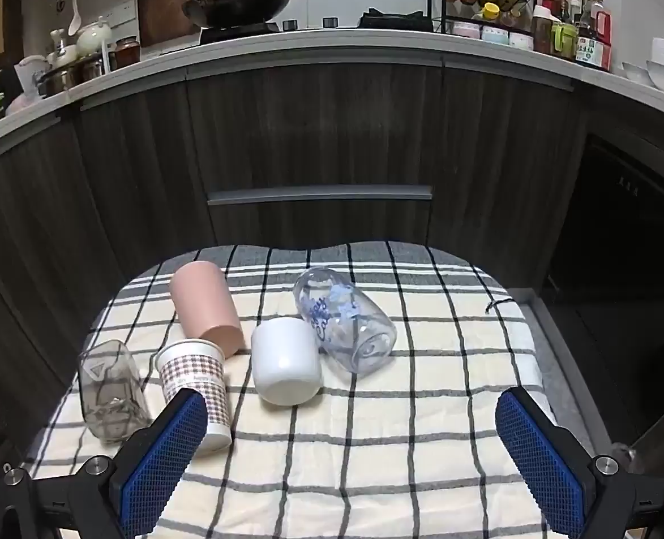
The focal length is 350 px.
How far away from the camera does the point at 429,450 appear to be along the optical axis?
276 mm

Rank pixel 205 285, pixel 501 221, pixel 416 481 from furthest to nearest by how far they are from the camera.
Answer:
pixel 501 221 → pixel 205 285 → pixel 416 481

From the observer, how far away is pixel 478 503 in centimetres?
22.6

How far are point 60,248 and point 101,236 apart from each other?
7.60 inches

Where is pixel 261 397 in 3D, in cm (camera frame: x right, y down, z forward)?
(-7.4, 13.0, 33.5)

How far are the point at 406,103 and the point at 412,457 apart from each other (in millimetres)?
726

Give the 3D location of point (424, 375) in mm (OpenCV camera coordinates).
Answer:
(97, 111, 346)

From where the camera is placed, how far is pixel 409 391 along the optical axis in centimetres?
33.2

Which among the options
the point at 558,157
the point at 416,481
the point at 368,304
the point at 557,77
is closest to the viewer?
the point at 416,481

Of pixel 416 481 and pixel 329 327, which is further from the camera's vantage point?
pixel 329 327

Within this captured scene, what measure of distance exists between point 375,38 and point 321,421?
71.7 cm

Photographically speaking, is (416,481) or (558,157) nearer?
(416,481)

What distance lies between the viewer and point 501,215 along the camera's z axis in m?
0.89

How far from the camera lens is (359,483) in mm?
256

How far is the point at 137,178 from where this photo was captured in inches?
33.08

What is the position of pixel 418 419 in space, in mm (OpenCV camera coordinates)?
(82, 143, 304)

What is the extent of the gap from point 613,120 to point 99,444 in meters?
1.09

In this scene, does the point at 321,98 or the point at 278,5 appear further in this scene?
the point at 278,5

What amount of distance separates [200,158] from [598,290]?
106.6cm

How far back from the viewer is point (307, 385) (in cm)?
30.0

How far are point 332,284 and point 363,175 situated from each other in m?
0.55

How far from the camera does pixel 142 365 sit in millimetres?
366

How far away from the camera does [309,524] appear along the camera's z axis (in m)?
0.23
